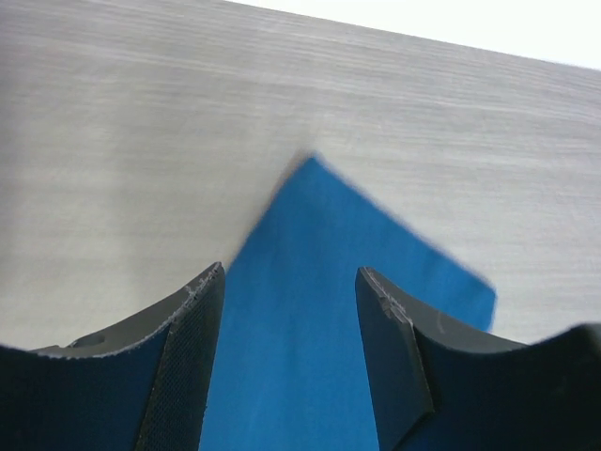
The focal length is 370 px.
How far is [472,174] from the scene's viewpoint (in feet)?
0.819

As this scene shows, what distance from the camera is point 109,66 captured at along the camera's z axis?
0.672 ft

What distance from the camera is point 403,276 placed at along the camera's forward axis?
9.26 inches

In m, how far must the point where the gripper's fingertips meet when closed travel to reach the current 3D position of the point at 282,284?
0.074

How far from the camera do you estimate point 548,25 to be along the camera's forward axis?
25.0cm

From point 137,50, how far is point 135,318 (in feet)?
0.587

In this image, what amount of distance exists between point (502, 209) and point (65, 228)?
0.274m

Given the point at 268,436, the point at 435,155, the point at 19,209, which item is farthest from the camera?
the point at 435,155

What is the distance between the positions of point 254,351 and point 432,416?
16.1cm

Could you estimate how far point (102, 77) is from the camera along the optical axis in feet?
0.669

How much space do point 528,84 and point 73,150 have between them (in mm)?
299

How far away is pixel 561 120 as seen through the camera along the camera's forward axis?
26.5cm

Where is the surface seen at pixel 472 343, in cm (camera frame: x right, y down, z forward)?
(3.3, 2.2, 7.0)

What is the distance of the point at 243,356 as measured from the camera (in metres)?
0.216

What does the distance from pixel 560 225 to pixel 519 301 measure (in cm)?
6.3

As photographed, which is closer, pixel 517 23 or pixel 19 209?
pixel 19 209

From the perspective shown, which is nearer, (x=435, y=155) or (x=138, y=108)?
(x=138, y=108)

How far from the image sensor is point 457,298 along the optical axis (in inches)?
9.60

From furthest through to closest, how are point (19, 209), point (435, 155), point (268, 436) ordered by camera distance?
point (435, 155) → point (268, 436) → point (19, 209)

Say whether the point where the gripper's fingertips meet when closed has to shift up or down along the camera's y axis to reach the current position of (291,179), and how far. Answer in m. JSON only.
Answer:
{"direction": "up", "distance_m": 0.047}

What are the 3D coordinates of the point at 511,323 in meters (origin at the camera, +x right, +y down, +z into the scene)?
(0.146, 0.067, 0.254)

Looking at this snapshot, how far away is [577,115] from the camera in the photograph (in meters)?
0.268

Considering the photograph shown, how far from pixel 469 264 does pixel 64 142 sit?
0.257 metres

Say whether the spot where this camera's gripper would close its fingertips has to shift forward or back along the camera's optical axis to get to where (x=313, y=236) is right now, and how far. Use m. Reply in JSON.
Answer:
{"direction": "forward", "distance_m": 0.075}

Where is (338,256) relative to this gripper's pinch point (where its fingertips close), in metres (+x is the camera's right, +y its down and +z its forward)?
(0.026, 0.000, 0.078)

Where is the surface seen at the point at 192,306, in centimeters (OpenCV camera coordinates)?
(-3.0, 2.2, 10.0)

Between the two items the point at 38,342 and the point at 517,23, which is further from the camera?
the point at 517,23
